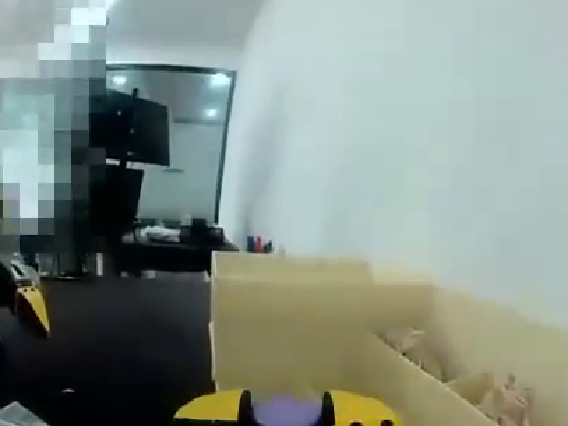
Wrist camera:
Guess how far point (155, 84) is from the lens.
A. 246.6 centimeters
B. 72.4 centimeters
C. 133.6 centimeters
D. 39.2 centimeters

A. 246.6 centimeters

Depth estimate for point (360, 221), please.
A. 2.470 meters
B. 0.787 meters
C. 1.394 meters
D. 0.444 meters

D. 0.444 meters

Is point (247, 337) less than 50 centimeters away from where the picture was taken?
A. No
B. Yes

B. Yes

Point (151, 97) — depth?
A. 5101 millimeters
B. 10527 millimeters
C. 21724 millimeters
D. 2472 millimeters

D. 2472 millimeters

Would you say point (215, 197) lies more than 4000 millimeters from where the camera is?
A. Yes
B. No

B. No

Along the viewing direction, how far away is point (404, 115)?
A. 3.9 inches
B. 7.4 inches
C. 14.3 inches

C. 14.3 inches

